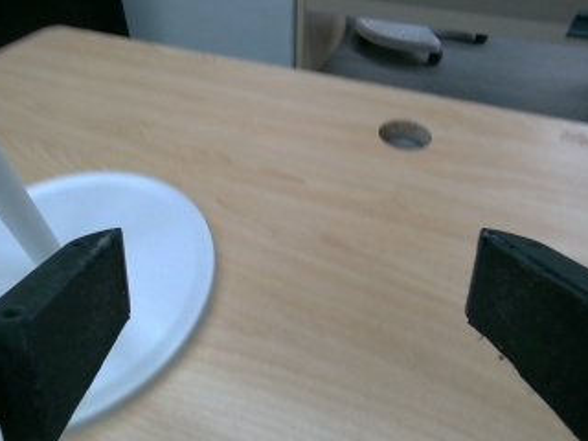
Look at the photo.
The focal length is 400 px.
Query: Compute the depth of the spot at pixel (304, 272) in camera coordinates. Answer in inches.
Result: Somewhere near 10.8 inches.
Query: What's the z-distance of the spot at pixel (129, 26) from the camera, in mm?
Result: Looks like 1596 millimeters.
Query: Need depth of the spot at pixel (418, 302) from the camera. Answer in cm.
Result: 26.2 centimeters or so.
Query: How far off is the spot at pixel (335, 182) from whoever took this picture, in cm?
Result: Estimated at 33.9 centimeters.
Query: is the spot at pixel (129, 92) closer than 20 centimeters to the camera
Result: no
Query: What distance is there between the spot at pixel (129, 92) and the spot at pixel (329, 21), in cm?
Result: approx 139.1 centimeters
